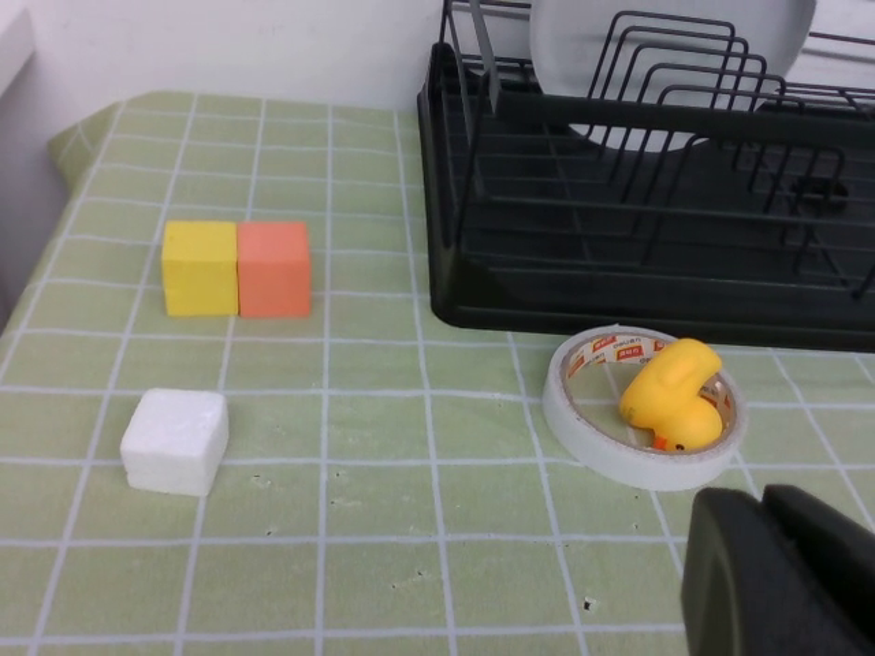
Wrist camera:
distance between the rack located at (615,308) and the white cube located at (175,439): 9.8 inches
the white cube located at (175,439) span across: 1.7 inches
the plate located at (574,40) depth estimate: 24.1 inches
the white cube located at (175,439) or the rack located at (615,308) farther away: the rack
